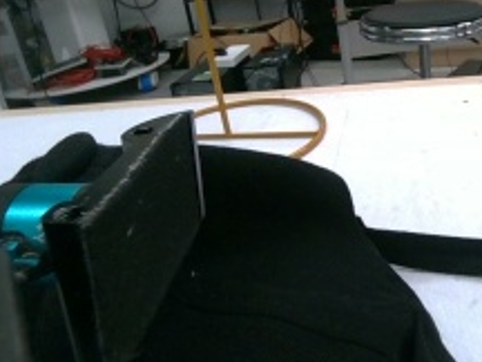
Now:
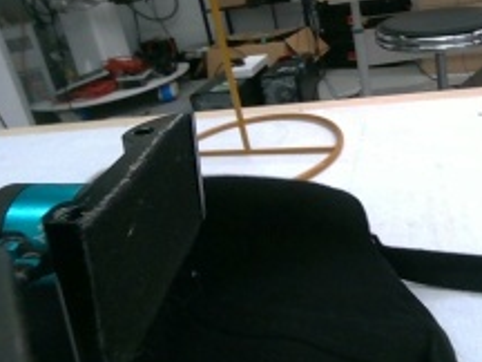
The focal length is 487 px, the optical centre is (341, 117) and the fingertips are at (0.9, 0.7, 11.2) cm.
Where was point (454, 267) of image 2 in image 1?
[438, 249]
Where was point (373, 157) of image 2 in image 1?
[357, 142]
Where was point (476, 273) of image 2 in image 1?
[461, 256]
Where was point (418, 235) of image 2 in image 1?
[402, 219]
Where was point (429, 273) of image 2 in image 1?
[414, 256]
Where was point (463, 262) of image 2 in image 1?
[447, 244]
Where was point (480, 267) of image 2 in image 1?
[465, 249]
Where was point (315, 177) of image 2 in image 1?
[299, 158]
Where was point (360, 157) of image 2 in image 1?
[343, 142]
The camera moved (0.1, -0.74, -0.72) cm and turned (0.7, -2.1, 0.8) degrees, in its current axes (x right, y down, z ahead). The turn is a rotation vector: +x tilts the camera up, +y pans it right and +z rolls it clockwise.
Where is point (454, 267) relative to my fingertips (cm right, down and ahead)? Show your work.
Same point in image 1: (438, 249)
Lens distortion: small
Without the rotation = (438, 249) rotated by (-0.7, 2.1, -0.8) degrees = (459, 255)
Shift in y = 255 - 267 = -12 px
Pixels from centre = 255 - 117 = 138 px
Depth = (focal length * move down - pixels from centre * move ahead) / shift = (487 * (-0.74) - 138 * (-0.72)) / (-12) = (-360.38 - (-99.36)) / (-12) = -261.02 / (-12) = 21.8 cm
Right of the camera = (x - centre x) * depth / focal length = (454 - 341) * 21.8 / 487 = 5.1 cm
Down from the camera = (y - centre y) * depth / focal length = (267 - 117) * 21.8 / 487 = 6.7 cm
From the fingertips = (right, down, depth) - fingertips = (5.1, 6.7, 21.8) - (0.9, 0.7, 11.2) = (4.2, 6.0, 10.6) cm
Would the fingertips close on that exact spot? no
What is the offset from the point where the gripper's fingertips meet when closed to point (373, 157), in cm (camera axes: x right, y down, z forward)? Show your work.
Same point in image 1: (357, 142)
Lens distortion: small
Without the rotation = (357, 142) rotated by (-0.7, 2.1, -0.8) degrees = (375, 148)
Shift in y = 148 - 157 = -9 px, too small to triangulate
Estimated depth ~ 37.4 cm
Right of the camera = (x - centre x) * depth / focal length = (373 - 341) * 37.4 / 487 = 2.5 cm
Down from the camera = (y - centre y) * depth / focal length = (157 - 117) * 37.4 / 487 = 3.1 cm
From the fingertips = (right, down, depth) - fingertips = (2.5, 3.1, 37.4) - (0.9, 0.7, 11.2) = (1.6, 2.4, 26.2) cm
Would the fingertips close on that exact spot? no
